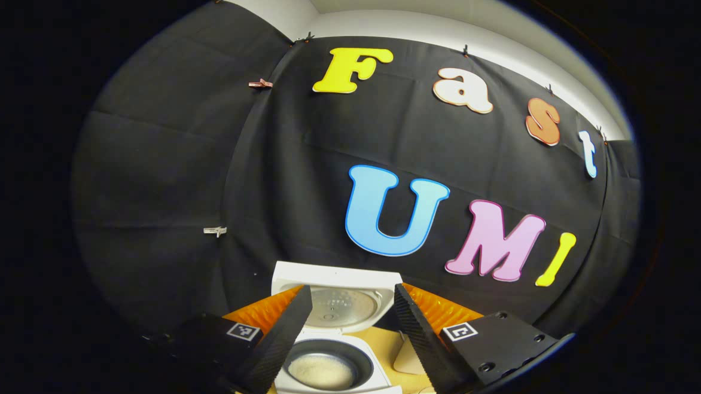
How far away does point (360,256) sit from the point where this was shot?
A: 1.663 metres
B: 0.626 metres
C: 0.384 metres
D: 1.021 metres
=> B: 0.626 metres
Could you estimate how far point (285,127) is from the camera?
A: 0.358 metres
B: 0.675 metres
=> B: 0.675 metres
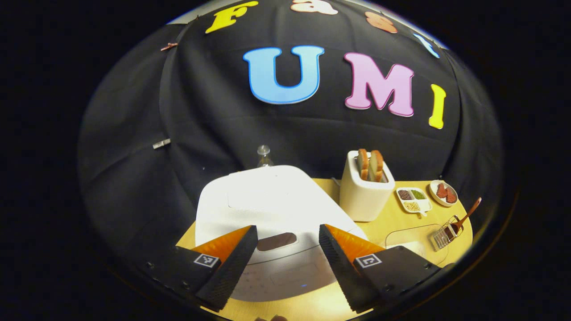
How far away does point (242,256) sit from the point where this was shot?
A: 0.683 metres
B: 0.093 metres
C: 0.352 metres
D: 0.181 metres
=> B: 0.093 metres
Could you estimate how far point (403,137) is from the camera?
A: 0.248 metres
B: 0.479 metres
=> B: 0.479 metres
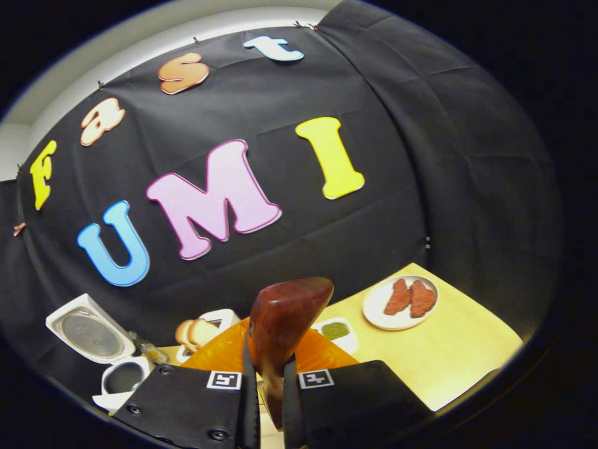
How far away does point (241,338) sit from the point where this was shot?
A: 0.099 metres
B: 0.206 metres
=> A: 0.099 metres
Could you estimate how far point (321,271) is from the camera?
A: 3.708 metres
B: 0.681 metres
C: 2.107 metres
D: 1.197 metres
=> B: 0.681 metres
